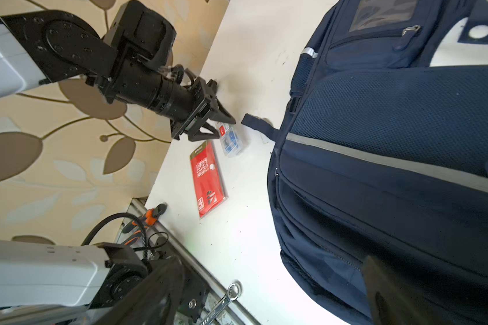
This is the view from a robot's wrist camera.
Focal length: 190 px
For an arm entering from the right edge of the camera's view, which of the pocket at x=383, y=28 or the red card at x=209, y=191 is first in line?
The pocket
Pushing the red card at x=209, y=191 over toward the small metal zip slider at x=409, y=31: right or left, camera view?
Right
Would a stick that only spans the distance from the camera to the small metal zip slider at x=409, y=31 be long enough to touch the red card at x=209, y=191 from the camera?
No
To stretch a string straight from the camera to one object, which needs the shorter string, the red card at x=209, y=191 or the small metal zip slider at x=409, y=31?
The small metal zip slider
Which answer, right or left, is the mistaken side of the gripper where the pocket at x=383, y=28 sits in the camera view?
Left
